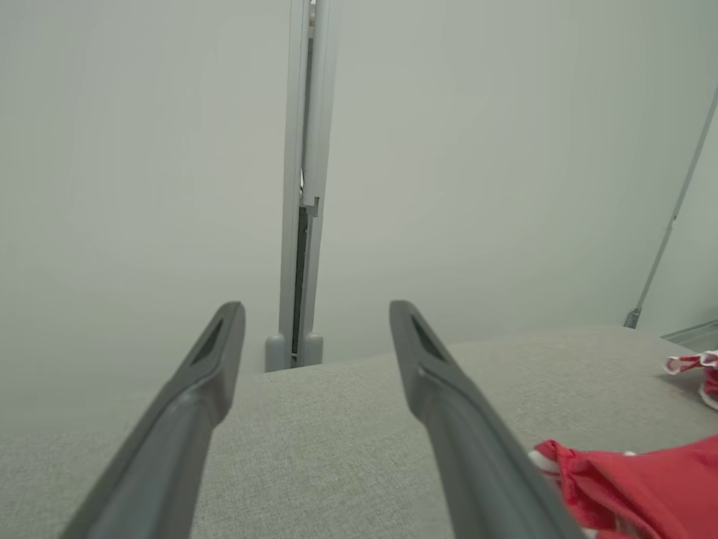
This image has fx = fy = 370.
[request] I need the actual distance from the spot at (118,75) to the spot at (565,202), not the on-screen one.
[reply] 35.9 in
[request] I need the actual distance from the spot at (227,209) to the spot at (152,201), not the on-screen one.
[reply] 4.5 in
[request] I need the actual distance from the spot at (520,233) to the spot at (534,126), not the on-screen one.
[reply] 8.9 in
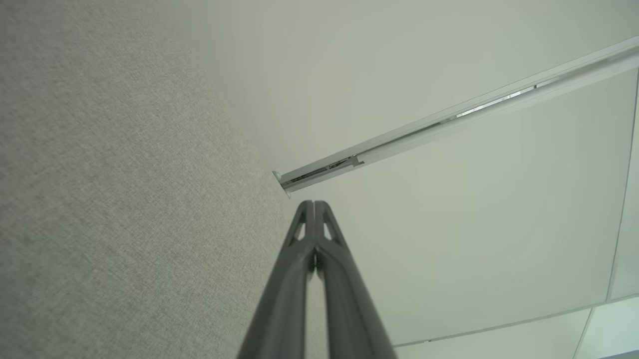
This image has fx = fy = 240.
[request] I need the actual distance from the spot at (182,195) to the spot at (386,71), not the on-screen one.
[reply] 23.7 in
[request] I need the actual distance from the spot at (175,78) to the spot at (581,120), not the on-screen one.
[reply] 37.8 in
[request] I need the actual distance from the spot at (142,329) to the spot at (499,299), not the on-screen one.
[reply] 52.0 in
